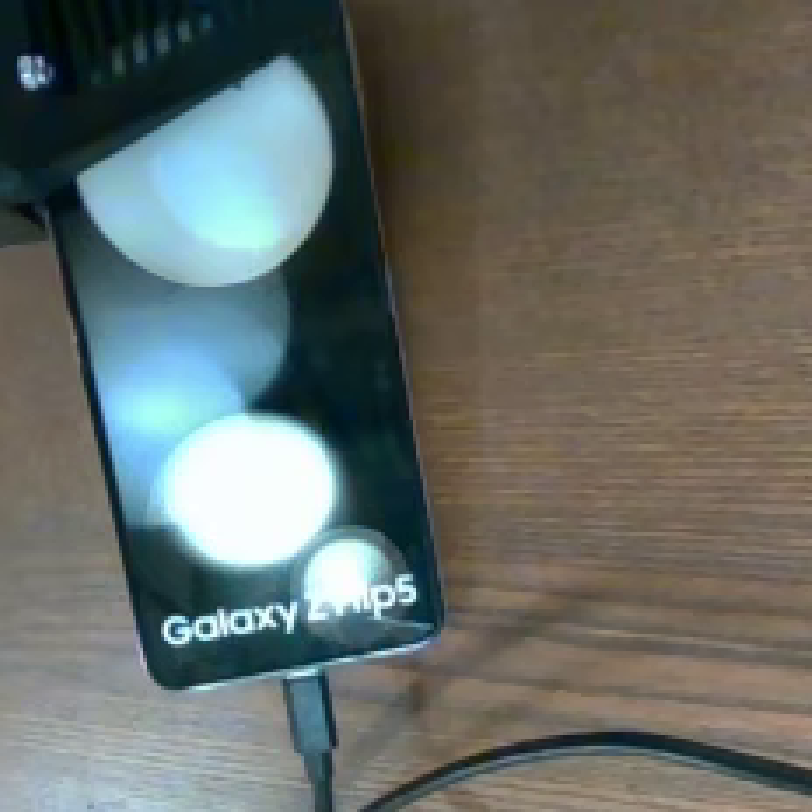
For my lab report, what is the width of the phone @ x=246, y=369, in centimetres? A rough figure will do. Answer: 7 cm
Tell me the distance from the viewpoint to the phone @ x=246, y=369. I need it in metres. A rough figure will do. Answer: 0.25 m
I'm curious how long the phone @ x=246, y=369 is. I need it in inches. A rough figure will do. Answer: 5 in
